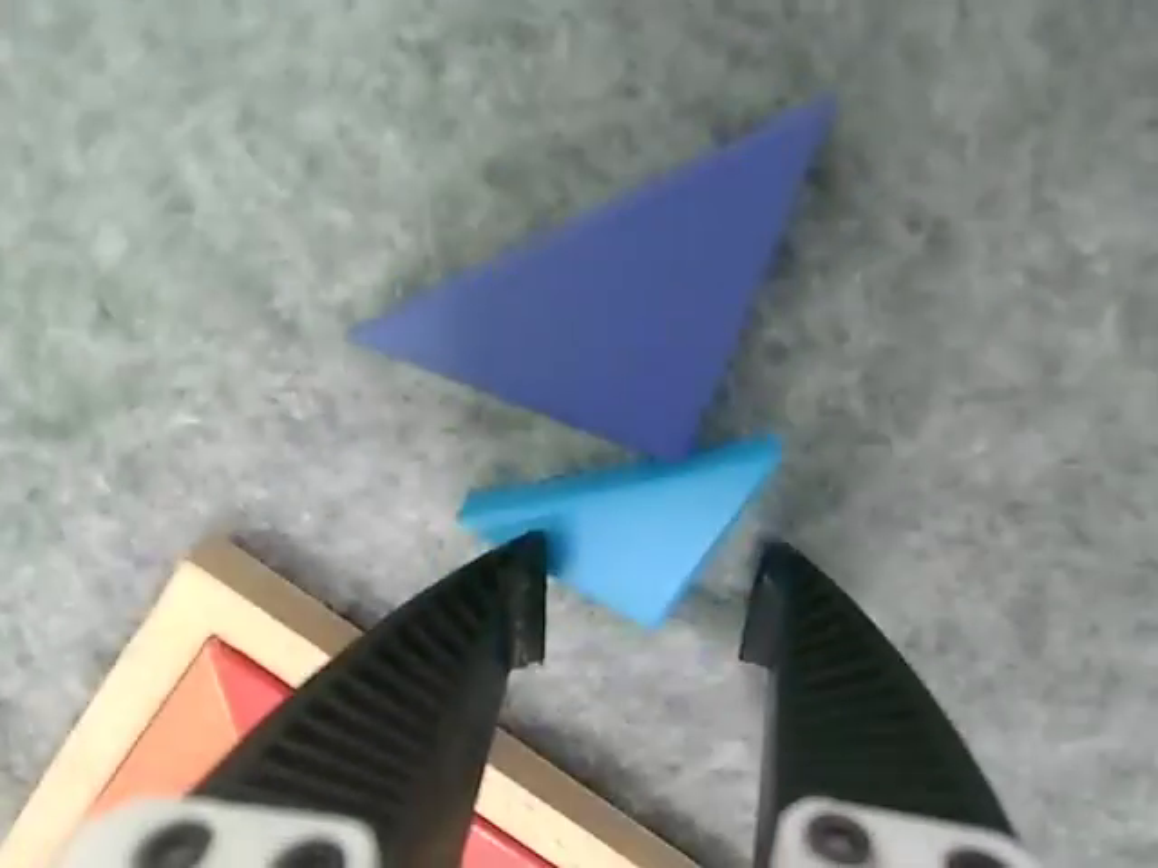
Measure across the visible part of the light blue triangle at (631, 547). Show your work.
Real span ≈ 2.5 cm
Endpoints: (617, 467), (646, 625)
Apparent span = √((646 − 617)² + (625 − 467)²) = 161 px
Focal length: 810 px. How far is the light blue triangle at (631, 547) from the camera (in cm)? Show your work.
Depth = focal length × real span ÷ apparent span = 810 × 2.5 ÷ 161 = 12.6 cm
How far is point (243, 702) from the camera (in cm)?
13.4
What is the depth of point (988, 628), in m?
0.124
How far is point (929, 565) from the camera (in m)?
0.121
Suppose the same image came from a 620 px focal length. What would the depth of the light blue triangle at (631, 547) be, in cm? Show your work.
Depth = focal length × real span ÷ apparent span = 620 × 2.5 ÷ 161 = 9.6 cm
